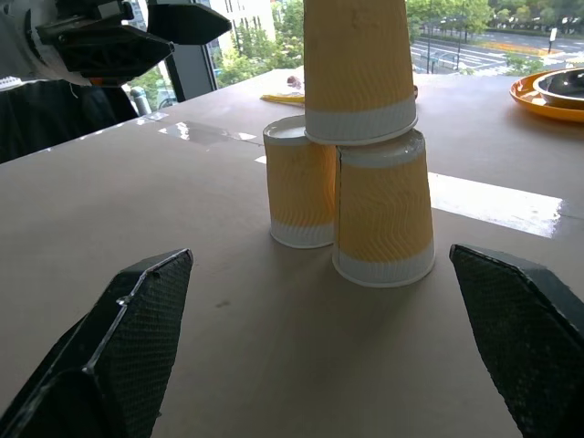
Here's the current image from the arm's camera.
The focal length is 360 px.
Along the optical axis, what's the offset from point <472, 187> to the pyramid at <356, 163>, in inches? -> Approximately -4.0 in
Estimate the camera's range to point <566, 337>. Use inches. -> Approximately 2.4 in
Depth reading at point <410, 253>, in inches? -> Approximately 8.7 in
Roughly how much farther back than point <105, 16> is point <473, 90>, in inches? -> Approximately 12.4 in
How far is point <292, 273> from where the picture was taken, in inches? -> Approximately 10.0 in
